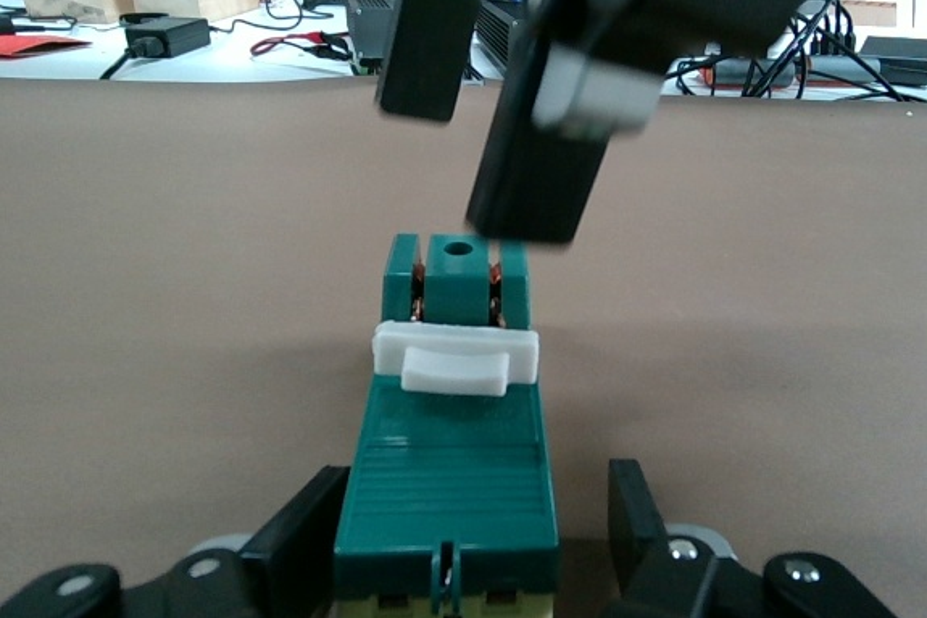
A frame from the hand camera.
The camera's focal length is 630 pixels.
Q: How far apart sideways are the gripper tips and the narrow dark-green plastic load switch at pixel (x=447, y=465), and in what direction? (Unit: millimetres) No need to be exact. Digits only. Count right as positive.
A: -5
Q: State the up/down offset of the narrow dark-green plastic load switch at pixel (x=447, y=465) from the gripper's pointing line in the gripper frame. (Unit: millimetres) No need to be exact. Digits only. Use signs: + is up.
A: +21
